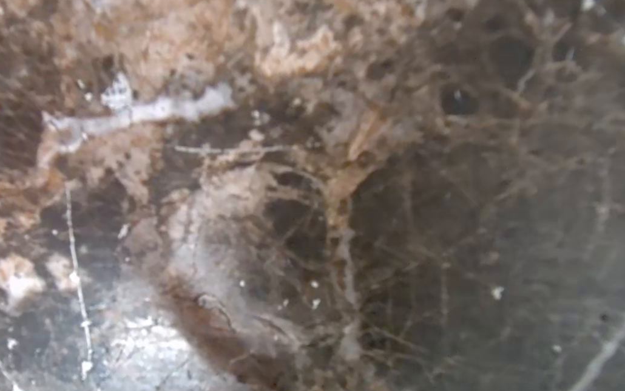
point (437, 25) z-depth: 8.0 cm
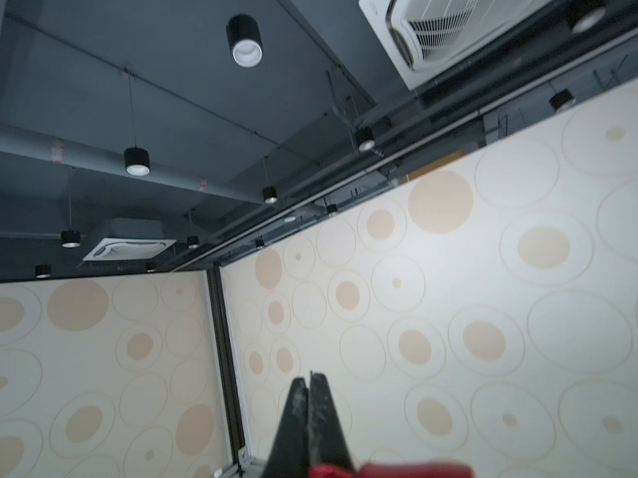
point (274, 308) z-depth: 71.0 cm
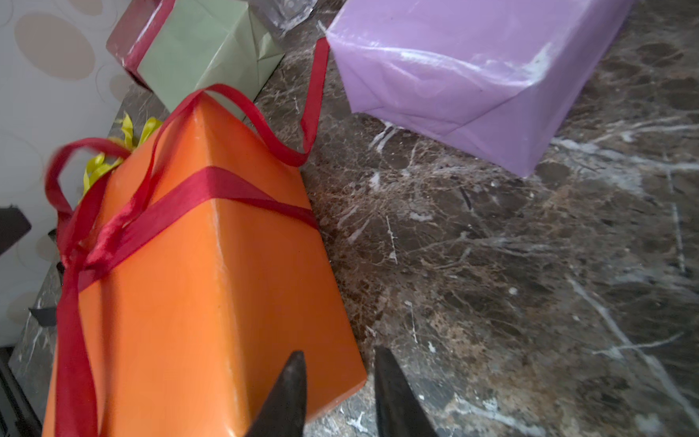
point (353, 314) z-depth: 19.4 cm
